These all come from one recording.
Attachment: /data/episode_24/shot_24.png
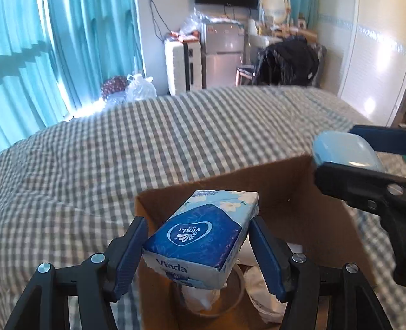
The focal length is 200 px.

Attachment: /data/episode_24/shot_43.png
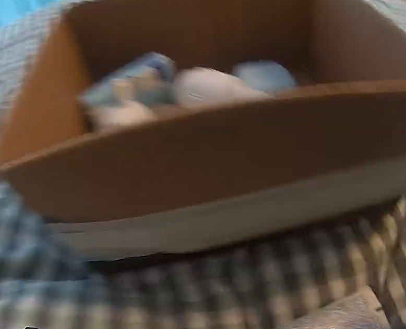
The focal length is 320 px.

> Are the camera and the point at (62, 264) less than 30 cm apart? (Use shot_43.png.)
Yes
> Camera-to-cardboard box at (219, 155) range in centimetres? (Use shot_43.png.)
Close to 11.2 cm.
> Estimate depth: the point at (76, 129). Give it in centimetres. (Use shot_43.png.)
It's 20.6 cm away.
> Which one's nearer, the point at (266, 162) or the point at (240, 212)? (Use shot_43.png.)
The point at (266, 162) is the nearer one.
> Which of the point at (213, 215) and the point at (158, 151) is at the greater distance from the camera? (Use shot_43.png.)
I'd go with the point at (213, 215).
